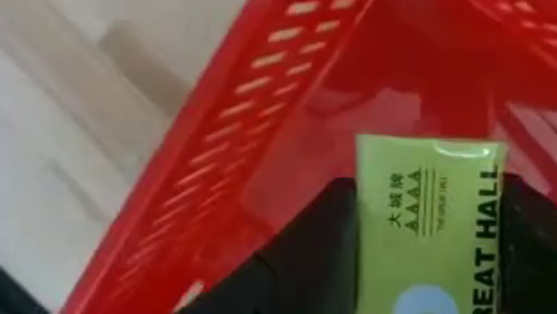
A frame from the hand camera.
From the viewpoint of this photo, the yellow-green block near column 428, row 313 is 9.8 cm away.
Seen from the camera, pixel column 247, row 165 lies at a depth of 18.0 cm.
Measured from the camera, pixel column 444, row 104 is 16.1 cm away.
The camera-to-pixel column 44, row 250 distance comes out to 23.7 cm.
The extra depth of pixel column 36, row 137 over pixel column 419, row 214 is 11.8 cm.
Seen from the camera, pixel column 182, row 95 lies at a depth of 19.2 cm.
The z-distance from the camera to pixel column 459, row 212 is 9.7 cm.
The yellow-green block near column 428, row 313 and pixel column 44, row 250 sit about 17.7 cm from each other.
